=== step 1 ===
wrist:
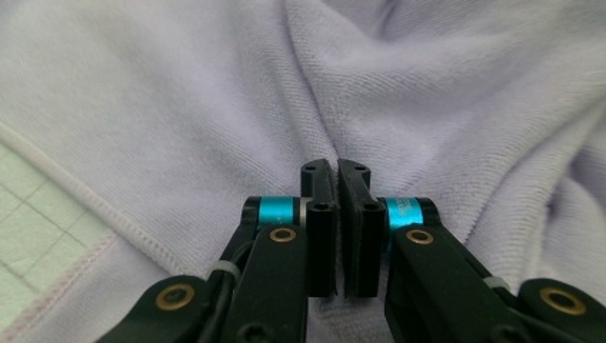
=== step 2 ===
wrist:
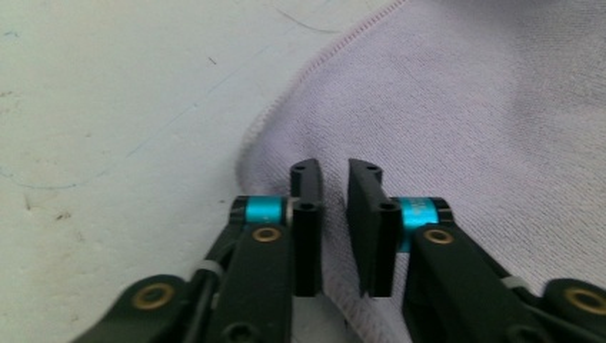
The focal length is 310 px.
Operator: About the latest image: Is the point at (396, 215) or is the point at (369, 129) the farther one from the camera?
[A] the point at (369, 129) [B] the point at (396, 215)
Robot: A
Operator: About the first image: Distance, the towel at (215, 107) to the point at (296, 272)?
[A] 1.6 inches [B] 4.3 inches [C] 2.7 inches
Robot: B
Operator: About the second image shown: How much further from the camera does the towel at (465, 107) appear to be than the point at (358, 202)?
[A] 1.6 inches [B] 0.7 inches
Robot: A
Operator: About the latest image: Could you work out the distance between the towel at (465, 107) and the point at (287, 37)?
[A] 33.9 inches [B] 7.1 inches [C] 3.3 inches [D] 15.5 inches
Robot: C
